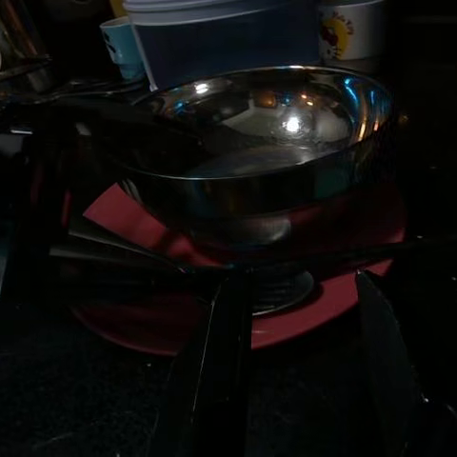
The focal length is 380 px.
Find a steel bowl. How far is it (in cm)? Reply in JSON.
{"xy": [289, 138], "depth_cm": 27.7}
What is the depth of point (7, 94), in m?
0.573
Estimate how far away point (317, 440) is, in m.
0.151
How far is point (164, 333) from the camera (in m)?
0.192
